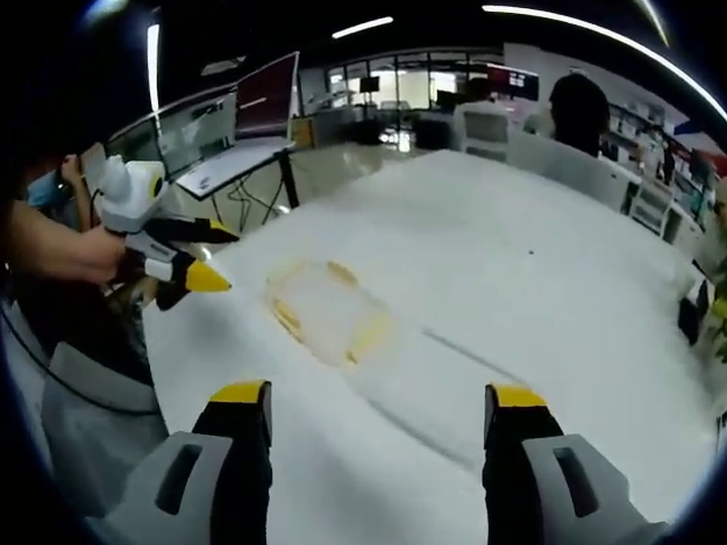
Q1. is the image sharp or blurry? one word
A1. blurry

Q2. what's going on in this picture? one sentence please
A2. a fisheye view over a white table in an office, with a see-through item with yellow edges on the table, gripper jaws at the bottom and someone holding another gripper on the left.

Q3. Compute the norm of the vector from the point at x=328, y=314 to the point at x=555, y=368. I need it in millimetres. Format: JSON
A3. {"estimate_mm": 292}

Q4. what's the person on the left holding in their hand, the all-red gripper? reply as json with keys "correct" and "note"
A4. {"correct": false, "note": "the gripper isn't all red, it's white, grey and black with yellow tips"}

Q5. What's the z-distance of the point at x=328, y=314 from the camera (millimetres)? Format: JSON
A5. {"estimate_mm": 310}

